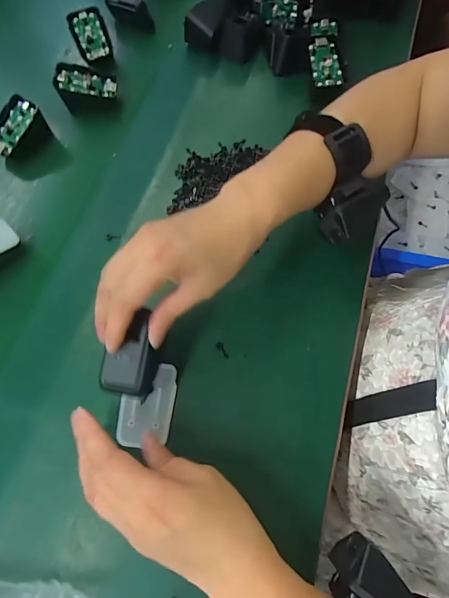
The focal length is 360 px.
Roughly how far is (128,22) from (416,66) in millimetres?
401

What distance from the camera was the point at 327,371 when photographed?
0.322m

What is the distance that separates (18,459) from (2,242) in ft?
0.651

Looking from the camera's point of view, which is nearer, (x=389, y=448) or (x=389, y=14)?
(x=389, y=448)

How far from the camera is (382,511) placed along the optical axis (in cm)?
33.6

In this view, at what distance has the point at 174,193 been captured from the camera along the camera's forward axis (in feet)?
1.291

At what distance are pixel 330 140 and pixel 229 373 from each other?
0.207 metres

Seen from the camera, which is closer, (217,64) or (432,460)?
(432,460)

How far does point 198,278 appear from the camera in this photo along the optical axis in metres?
0.244

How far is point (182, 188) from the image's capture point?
393mm

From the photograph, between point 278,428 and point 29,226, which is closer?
point 278,428

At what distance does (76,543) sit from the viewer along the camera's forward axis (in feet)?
0.902

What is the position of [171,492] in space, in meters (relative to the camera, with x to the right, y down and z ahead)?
(-0.032, 0.116, 0.218)

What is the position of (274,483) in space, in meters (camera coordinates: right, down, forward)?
(0.040, 0.149, 0.293)

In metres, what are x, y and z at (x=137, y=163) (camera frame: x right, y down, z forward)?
(-0.098, -0.153, 0.411)

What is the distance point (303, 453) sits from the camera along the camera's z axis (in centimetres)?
30.4

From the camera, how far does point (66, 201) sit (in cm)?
39.9

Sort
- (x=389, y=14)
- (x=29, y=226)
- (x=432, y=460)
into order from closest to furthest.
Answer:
1. (x=432, y=460)
2. (x=29, y=226)
3. (x=389, y=14)

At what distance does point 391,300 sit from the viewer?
1.253 feet

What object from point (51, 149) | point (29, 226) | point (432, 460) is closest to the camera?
point (432, 460)

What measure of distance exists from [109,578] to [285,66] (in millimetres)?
547

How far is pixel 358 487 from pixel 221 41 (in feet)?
1.708

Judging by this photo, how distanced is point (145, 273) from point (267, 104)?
0.341m
